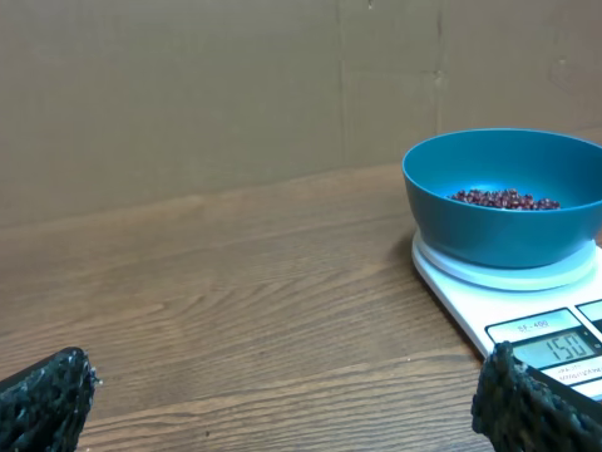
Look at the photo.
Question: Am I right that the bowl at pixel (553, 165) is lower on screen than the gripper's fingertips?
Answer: no

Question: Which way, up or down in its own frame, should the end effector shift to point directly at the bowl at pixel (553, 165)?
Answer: down

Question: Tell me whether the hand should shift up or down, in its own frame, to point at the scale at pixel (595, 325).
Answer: down

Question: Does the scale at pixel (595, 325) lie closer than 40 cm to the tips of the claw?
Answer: yes

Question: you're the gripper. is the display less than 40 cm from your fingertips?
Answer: yes

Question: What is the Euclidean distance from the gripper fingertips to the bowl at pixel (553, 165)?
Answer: 38.2 cm

